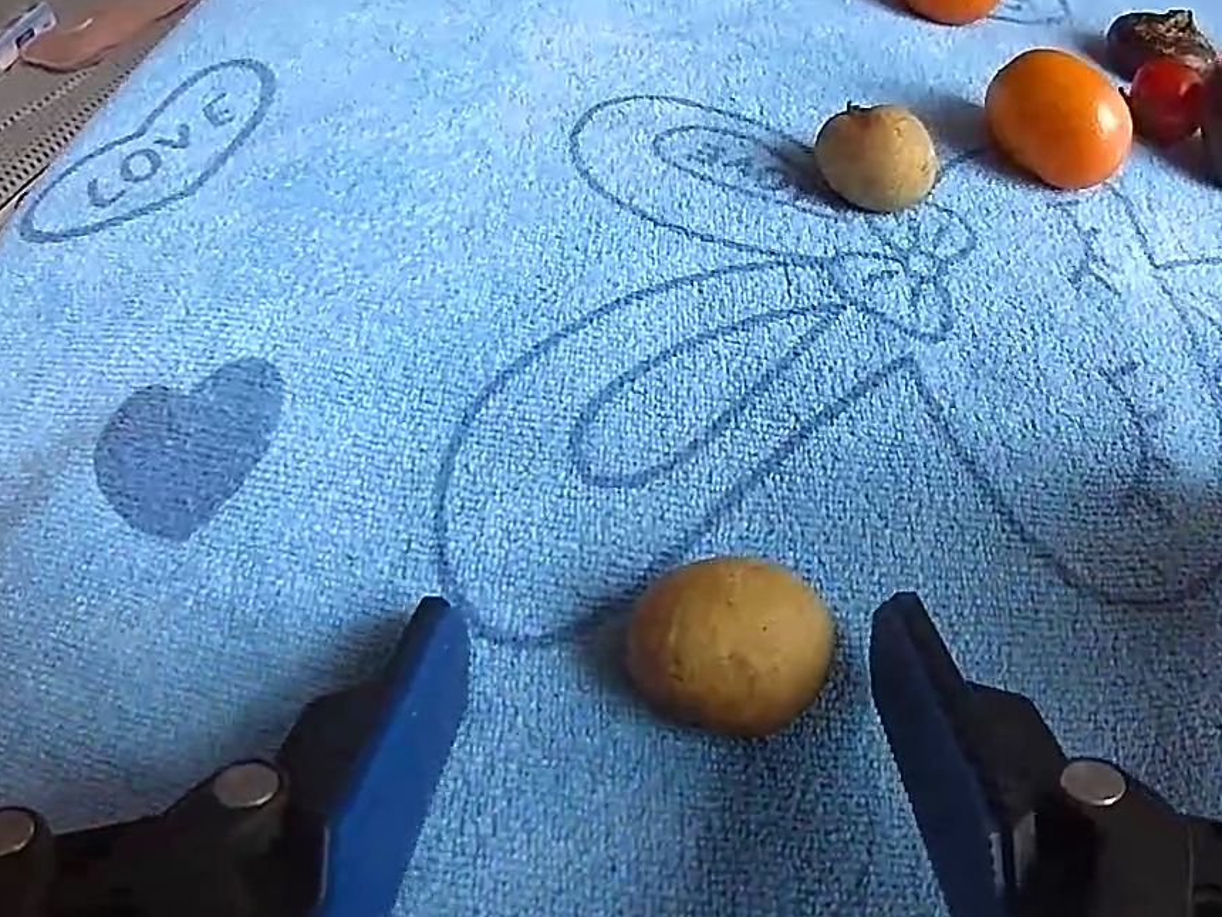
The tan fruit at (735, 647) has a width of 2.8 centimeters.
